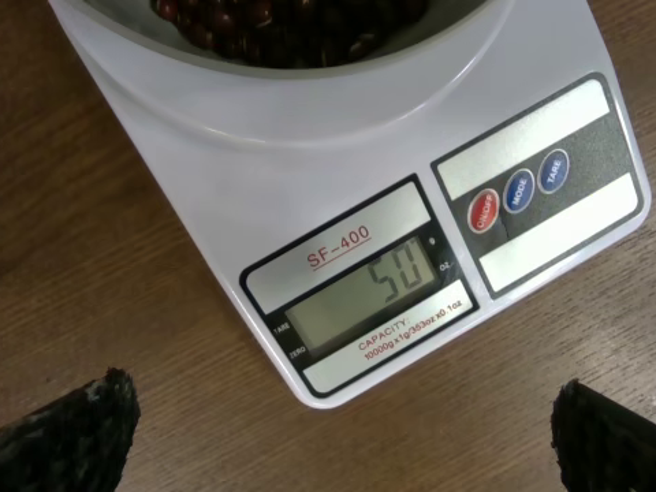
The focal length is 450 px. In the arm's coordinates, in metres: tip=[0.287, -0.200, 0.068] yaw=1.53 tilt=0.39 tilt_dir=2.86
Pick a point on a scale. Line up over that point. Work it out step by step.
Scale: at (397, 185)
Spot straight below the gripper: (333, 331)
Offset right in the image ≈ 0.020 m
Offset up in the image ≈ 0.050 m
Image right, in the arm's axes = (cos(yaw), sin(yaw)) = (cos(1.53), sin(1.53)) = (0.041, 0.999)
Image up, in the arm's axes = (-sin(yaw), cos(yaw)) = (-0.999, 0.041)
Move = offset right × image right + offset up × image up = 0.020 × (0.041, 0.999) + 0.050 × (-0.999, 0.041) = (-0.049, 0.022) m
Goal = tip + move = (0.287, -0.200) + (-0.049, 0.022) = (0.238, -0.178) m
Length of the move = √((-0.049)² + 0.022²) = 0.054 m
Lined up before the move (within 0.02 m)? 0.054 ≥ 0.02, so no
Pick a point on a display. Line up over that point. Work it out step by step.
Display: at (397, 275)
Spot straight below the gripper: (333, 331)
Offset right in the image ≈ 0.021 m
Offset up in the image ≈ 0.019 m
Image right, in the arm's axes = (cos(yaw), sin(yaw)) = (cos(1.53), sin(1.53)) = (0.041, 0.999)
Image up, in the arm's axes = (-sin(yaw), cos(yaw)) = (-0.999, 0.041)
Move = offset right × image right + offset up × image up = 0.021 × (0.041, 0.999) + 0.019 × (-0.999, 0.041) = (-0.018, 0.022) m
Goal = tip + move = (0.287, -0.200) + (-0.018, 0.022) = (0.269, -0.178) m
Length of the move = √((-0.018)² + 0.022²) = 0.028 m
Lined up before the move (within 0.02 m)? 0.028 ≥ 0.02, so no
